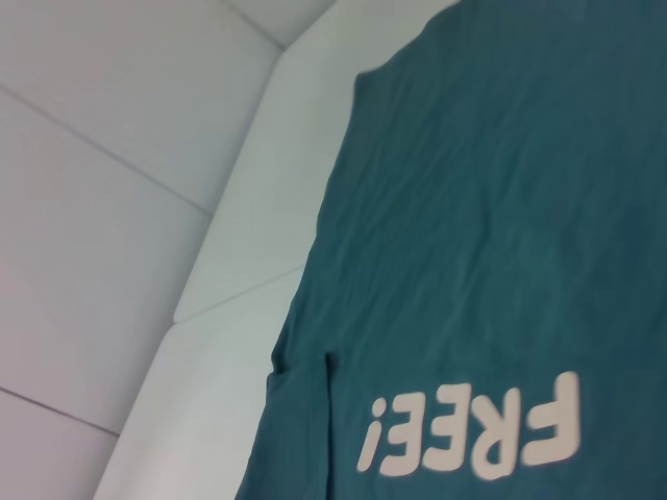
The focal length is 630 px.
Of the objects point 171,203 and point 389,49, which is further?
point 171,203

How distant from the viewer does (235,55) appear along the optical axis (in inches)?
47.03

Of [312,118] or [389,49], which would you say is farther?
[312,118]

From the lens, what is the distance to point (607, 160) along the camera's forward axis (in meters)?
0.386

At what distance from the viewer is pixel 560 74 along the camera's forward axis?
1.545 feet

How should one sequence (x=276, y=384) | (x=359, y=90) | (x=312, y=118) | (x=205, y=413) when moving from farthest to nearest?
(x=312, y=118), (x=359, y=90), (x=205, y=413), (x=276, y=384)

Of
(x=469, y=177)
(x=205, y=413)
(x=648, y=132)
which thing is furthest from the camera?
(x=205, y=413)

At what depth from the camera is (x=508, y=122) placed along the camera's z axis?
494mm

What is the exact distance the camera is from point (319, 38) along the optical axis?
43.20 inches

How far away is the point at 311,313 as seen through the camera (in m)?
0.593

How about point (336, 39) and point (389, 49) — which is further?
point (336, 39)

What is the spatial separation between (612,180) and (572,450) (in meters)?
0.161

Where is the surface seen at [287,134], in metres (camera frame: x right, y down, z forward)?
(-0.079, -0.179, 0.959)

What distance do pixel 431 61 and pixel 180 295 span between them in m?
0.574

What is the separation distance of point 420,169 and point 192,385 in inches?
15.26

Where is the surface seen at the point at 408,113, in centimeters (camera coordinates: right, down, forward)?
(7.0, -14.3, 64.6)

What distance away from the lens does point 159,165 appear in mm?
1055

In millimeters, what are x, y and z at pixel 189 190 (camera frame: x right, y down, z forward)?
(-256, -107, 1076)

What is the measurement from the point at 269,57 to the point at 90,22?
335mm

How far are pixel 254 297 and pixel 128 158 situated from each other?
429 millimetres

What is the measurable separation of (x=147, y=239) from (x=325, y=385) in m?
0.597

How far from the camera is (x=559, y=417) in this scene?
1.062ft

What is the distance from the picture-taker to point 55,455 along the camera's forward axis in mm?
876
